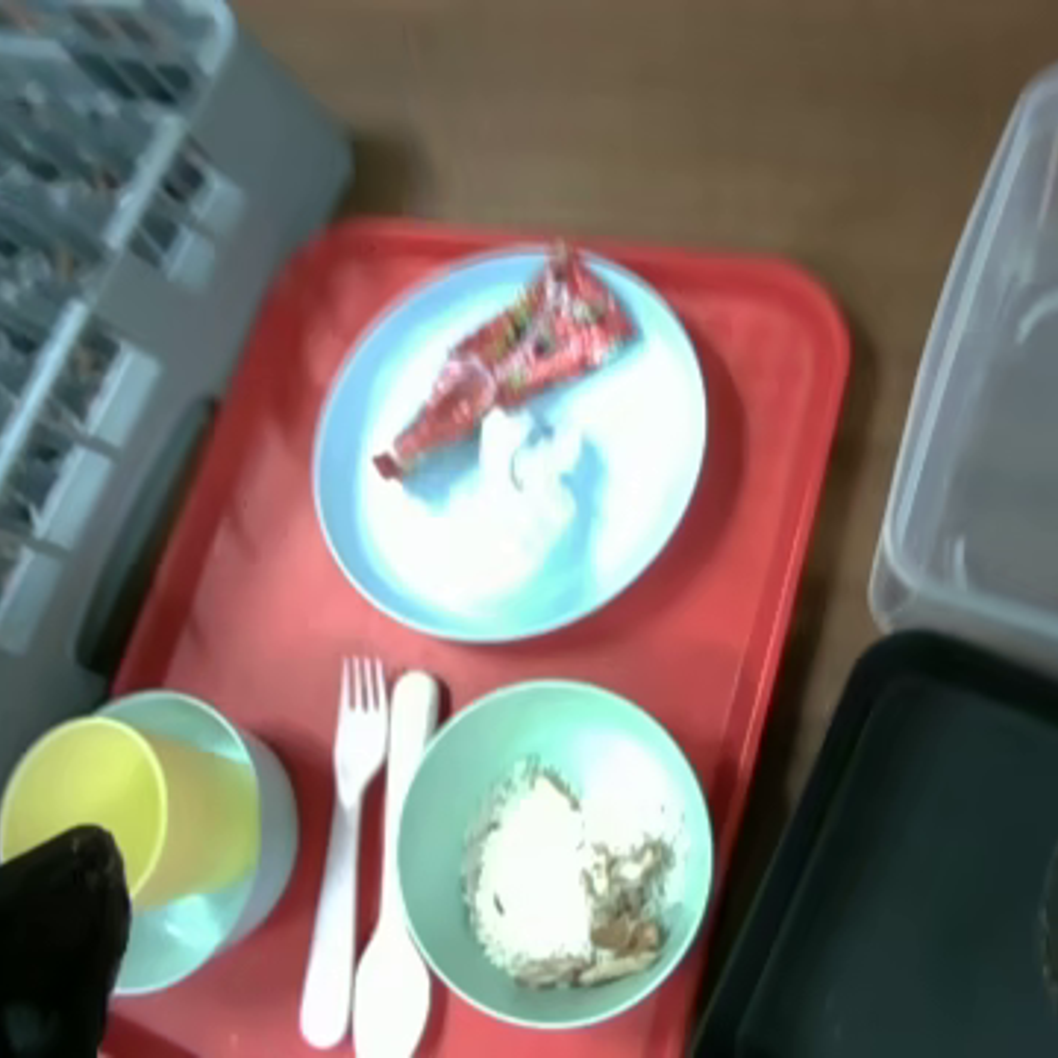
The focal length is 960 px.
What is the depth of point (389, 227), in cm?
48.1
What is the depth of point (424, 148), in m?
0.513
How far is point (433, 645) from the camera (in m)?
0.427
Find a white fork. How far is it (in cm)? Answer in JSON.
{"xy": [365, 686], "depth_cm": 42.6}
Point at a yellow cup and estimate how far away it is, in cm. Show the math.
Position in the image: (110, 777)
Edges: (12, 777), (255, 857)
Size in the image = √((255 − 12)² + (857 − 777)²) = 256 px
True size ≈ 9.7 cm
Distance from the camera = focal length × true size / size in the image = 960 × 9.7 / 256 = 36.4 cm
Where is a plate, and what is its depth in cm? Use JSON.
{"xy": [477, 592], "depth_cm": 42.1}
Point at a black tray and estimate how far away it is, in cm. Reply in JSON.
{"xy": [980, 765], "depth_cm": 34.9}
